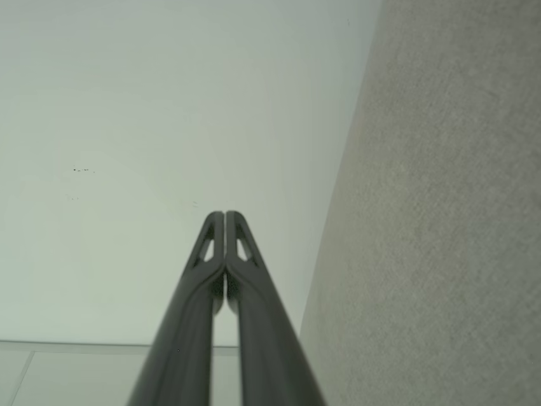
Depth-wise, how much farther is the surface at 79,89 than the surface at 520,57? (in cm) Reply in plain English.
Answer: How much farther the surface at 79,89 is than the surface at 520,57 from the camera: 38.1 centimetres.
Does the surface at 281,27 appear closer to the camera than the surface at 30,198 in this picture? Answer yes or no.
Answer: yes
How much distance separates the camera from the surface at 106,128? (in cm) Reply in plain English.
Answer: The z-distance from the camera to the surface at 106,128 is 60.2 centimetres.
Checking: how far is the surface at 30,293 from my camera right now? (in cm) Reply in plain English.
Answer: The surface at 30,293 appears at a camera distance of 88.6 centimetres.
What's the z-distance of the surface at 132,125 from the camera? (in cm) Reply in plain English.
Answer: The range from the camera to the surface at 132,125 is 60.2 centimetres.
